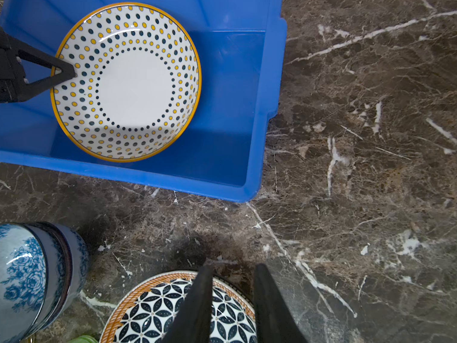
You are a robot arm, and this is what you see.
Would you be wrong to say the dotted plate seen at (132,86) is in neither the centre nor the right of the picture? no
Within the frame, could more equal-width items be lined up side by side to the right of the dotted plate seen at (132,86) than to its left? yes
